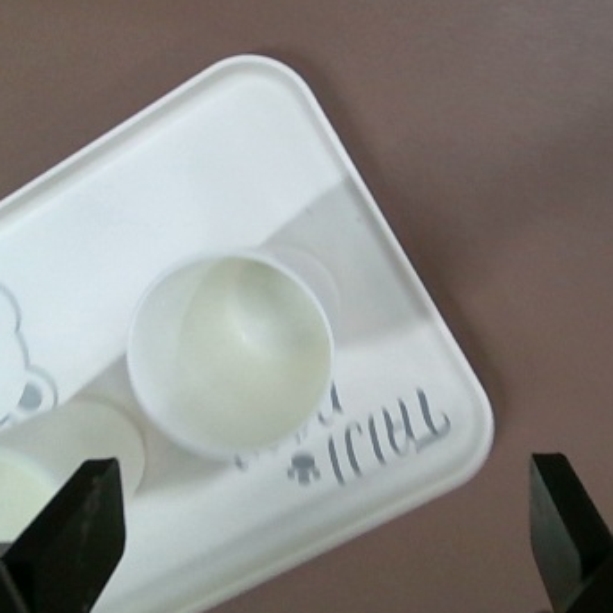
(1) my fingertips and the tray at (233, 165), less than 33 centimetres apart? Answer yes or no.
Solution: yes
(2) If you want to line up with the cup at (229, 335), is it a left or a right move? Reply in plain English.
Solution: The cup at (229, 335) is positioned to the gripper's left.
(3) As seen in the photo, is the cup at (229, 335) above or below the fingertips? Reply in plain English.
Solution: The cup at (229, 335) appears above the fingertips in the photo.
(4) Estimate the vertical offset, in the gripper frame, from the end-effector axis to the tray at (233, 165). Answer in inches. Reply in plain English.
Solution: In gripper coordinates, the vertical correction needed to align with the tray at (233, 165) is 2.5 inches up.
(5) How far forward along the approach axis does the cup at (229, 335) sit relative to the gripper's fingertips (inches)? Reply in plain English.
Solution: The approach-axis offset between the TCP and the cup at (229, 335) is 6.6 inches.
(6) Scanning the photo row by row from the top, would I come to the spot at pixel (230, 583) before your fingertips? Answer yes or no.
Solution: No.
